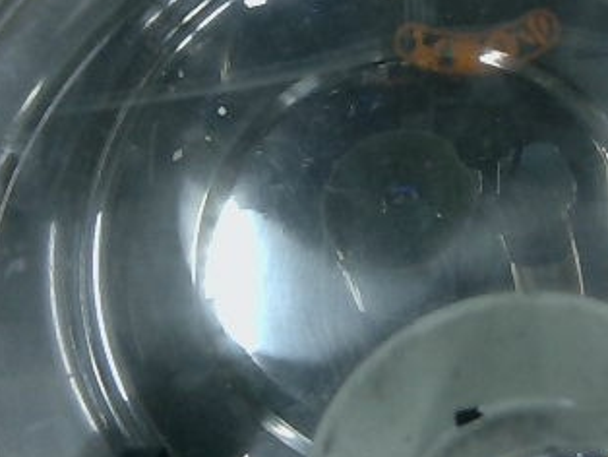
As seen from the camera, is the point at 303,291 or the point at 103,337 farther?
the point at 303,291

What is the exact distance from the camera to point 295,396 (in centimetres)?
27.9

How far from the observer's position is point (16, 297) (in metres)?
0.204

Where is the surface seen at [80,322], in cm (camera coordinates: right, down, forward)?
(-5.7, 2.4, 23.8)

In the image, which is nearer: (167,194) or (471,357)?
(471,357)

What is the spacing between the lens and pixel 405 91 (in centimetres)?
25.6

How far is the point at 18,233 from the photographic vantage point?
19.9 centimetres

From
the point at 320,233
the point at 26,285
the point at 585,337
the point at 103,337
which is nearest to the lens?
the point at 585,337

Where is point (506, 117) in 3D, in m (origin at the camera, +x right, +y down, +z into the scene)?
(0.059, -0.032, 0.259)

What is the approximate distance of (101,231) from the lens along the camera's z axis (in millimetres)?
239

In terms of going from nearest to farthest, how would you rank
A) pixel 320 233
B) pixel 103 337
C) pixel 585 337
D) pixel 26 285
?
pixel 585 337 → pixel 26 285 → pixel 103 337 → pixel 320 233

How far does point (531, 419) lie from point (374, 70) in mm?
142

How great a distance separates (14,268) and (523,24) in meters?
0.142

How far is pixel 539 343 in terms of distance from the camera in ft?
0.451

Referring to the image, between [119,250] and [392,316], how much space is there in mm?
83

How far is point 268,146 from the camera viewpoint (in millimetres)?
261

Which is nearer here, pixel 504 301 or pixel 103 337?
pixel 504 301

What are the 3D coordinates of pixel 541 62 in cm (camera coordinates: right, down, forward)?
(6.7, -4.6, 24.7)

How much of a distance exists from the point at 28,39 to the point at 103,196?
0.068 metres

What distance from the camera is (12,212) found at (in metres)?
0.194

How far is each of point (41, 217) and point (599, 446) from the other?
132mm

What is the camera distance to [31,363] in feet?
0.697
